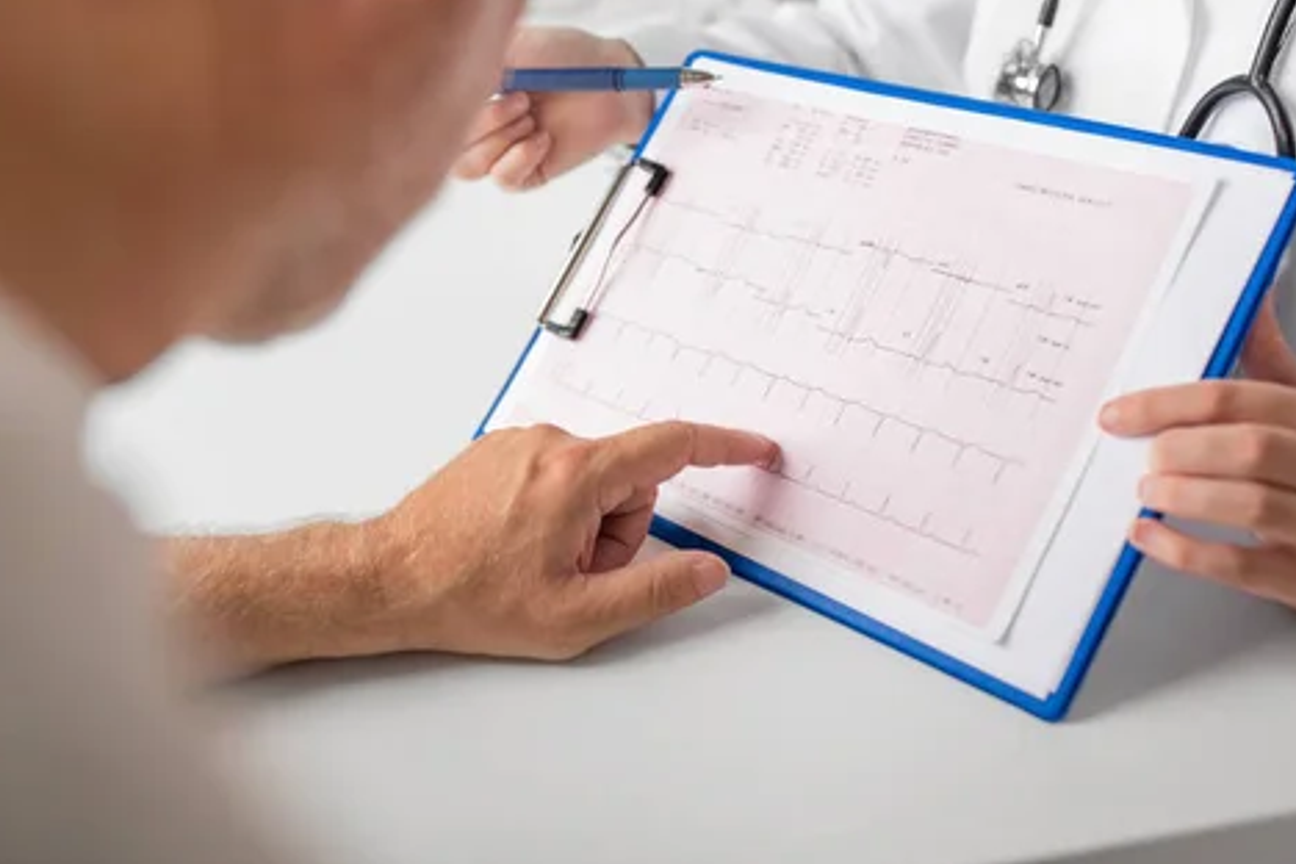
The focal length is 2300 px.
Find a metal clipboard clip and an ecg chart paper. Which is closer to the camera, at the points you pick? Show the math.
Metal clipboard clip: at (591, 242), depth ≈ 113.5 cm
Ecg chart paper: at (870, 339), depth ≈ 102.2 cm
Depths: 102.2 < 113.5
Answer: ecg chart paper
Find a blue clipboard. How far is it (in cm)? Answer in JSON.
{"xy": [1125, 560], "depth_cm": 90.8}
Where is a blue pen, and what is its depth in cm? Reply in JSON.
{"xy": [602, 78], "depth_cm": 118.1}
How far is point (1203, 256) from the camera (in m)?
0.949
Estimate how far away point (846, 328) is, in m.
1.032
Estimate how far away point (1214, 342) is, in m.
0.933
